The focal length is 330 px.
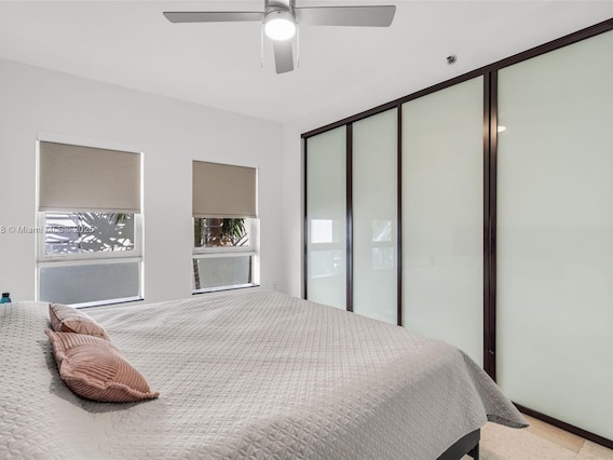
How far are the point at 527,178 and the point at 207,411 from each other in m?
2.41

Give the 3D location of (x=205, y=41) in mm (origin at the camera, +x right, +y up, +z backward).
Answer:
(-748, 1394, -2458)

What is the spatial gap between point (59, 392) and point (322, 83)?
10.0 ft

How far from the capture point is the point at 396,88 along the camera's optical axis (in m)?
3.06

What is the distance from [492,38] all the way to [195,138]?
286 centimetres

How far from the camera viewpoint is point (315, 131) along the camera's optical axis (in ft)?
13.1

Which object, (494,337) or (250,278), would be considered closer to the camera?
(494,337)

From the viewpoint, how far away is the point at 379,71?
3005 mm

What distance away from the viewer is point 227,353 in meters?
1.49

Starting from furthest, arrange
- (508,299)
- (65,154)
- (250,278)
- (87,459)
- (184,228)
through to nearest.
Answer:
1. (250,278)
2. (184,228)
3. (65,154)
4. (508,299)
5. (87,459)

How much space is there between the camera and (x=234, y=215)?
13.2ft

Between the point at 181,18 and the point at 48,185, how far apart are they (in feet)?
6.88

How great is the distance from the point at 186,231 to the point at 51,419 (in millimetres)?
2909

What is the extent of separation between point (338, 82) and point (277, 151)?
1.42 metres

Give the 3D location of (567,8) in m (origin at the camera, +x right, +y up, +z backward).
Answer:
(1.58, 1.34, -2.05)

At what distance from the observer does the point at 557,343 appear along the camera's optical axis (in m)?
2.18

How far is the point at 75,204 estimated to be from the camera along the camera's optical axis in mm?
2979

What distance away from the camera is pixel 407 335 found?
65.9 inches

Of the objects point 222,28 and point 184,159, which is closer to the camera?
point 222,28

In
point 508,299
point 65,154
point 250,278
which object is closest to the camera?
point 508,299

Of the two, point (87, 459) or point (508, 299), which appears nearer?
point (87, 459)

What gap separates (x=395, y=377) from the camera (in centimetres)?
128

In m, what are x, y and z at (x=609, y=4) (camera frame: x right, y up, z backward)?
(1.71, 1.28, -1.92)
